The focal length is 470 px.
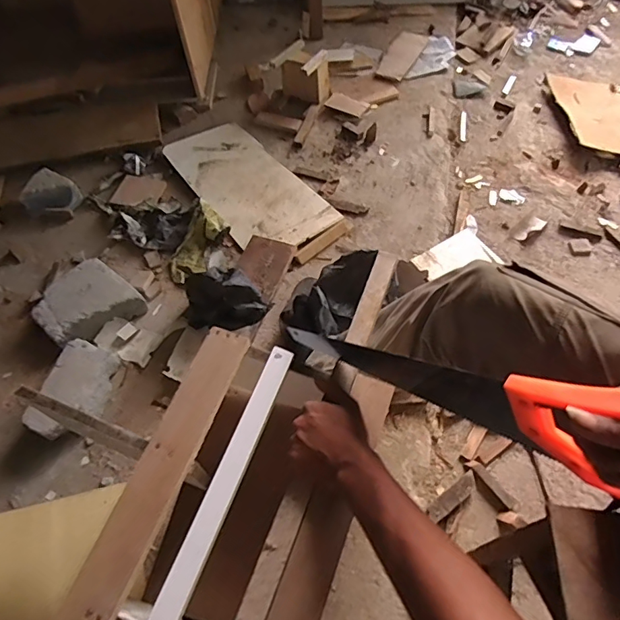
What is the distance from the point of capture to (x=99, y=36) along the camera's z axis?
5.244 feet

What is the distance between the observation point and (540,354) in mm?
553

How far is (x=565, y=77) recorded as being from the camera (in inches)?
62.91

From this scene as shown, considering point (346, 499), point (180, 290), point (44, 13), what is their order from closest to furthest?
point (346, 499) → point (180, 290) → point (44, 13)

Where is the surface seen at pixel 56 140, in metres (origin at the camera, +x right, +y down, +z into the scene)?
(-0.766, -0.513, 1.433)

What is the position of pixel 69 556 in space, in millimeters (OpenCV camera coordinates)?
(-402, 413, 793)

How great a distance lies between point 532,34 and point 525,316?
5.420 ft

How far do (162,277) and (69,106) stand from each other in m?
0.76

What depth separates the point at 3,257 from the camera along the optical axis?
1.22m

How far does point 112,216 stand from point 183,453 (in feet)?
3.03

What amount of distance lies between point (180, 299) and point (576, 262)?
0.99 metres

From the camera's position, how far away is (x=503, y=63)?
1691mm

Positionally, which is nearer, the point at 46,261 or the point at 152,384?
the point at 152,384

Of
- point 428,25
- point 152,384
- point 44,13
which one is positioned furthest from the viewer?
point 428,25

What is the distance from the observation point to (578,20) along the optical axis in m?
1.79

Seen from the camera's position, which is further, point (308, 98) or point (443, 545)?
point (308, 98)

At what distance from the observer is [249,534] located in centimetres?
67.2

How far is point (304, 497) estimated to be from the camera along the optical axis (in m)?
0.52

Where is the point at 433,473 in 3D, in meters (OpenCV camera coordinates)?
(0.241, 0.318, 0.923)

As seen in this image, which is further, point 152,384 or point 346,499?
point 152,384

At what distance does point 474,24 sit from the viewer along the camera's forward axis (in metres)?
1.77

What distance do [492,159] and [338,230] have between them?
1.830ft

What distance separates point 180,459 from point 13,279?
2.993ft
